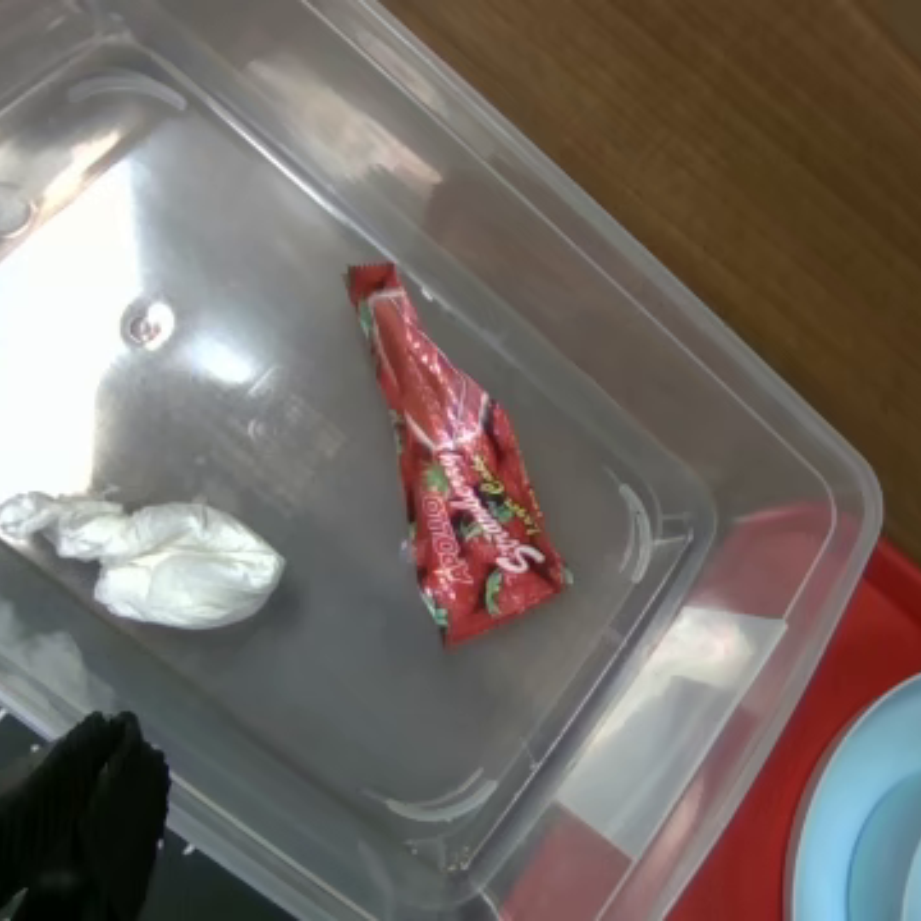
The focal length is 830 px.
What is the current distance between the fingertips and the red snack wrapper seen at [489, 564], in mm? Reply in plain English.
Distance from the fingertips to the red snack wrapper seen at [489, 564]: 202mm.
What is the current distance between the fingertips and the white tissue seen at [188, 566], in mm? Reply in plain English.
Distance from the fingertips to the white tissue seen at [188, 566]: 187mm.
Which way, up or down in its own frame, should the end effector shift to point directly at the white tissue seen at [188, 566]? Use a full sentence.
Go down.
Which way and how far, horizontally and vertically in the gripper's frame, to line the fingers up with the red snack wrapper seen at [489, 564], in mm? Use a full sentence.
You'd move 26mm to the left and 90mm down.
